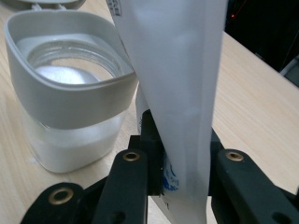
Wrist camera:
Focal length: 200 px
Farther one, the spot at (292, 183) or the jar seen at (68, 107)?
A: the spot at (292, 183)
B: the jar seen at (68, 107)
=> A
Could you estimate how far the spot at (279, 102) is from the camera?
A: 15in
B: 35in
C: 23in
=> A
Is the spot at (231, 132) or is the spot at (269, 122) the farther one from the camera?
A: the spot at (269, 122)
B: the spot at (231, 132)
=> A
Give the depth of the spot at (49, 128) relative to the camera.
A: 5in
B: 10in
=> A
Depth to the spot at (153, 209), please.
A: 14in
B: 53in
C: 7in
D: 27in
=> C
